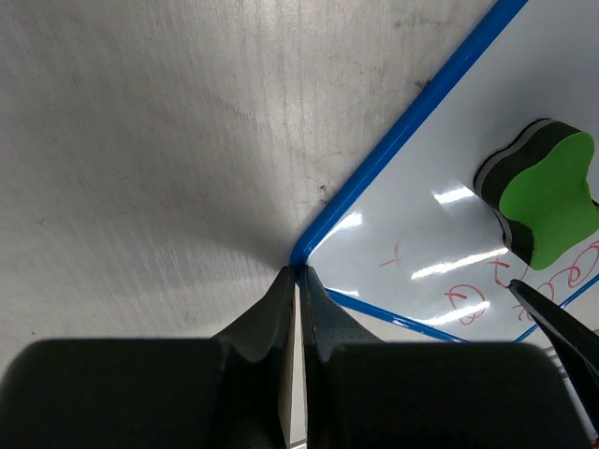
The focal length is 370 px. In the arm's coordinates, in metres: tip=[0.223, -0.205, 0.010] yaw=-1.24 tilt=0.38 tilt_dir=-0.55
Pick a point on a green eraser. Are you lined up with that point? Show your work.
Green eraser: pixel (533, 184)
Spot straight below the gripper: (285, 268)
Offset right in the picture ≈ 0.095 m
Offset up in the picture ≈ 0.034 m
Picture right, in the arm's axes = (cos(yaw), sin(yaw)) = (cos(-1.24), sin(-1.24)) = (0.325, -0.946)
Picture up, in the arm's axes = (-sin(yaw), cos(yaw)) = (0.946, 0.325)
Move = offset right * picture right + offset up * picture up = 0.095 * (0.325, -0.946) + 0.034 * (0.946, 0.325) = (0.063, -0.079) m
Target = tip + move = (0.223, -0.205) + (0.063, -0.079) = (0.286, -0.284) m
Distance to move = sqrt(0.063^2 + (-0.079)^2) = 0.101 m
Lined up (within 0.02 m)? 0.101 >= 0.02, so no
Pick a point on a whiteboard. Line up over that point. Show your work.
Whiteboard: pixel (406, 250)
Spot straight below the gripper: (285, 268)
Offset right in the picture ≈ 0.056 m
Offset up in the picture ≈ -0.002 m
Picture right, in the arm's axes = (cos(yaw), sin(yaw)) = (cos(-1.24), sin(-1.24)) = (0.325, -0.946)
Picture up, in the arm's axes = (-sin(yaw), cos(yaw)) = (0.946, 0.325)
Move = offset right * picture right + offset up * picture up = 0.056 * (0.325, -0.946) + (-0.002) * (0.946, 0.325) = (0.016, -0.054) m
Target = tip + move = (0.223, -0.205) + (0.016, -0.054) = (0.239, -0.259) m
Distance to move = sqrt(0.016^2 + (-0.054)^2) = 0.056 m
Lined up already (within 0.02 m)? 0.056 >= 0.02, so no
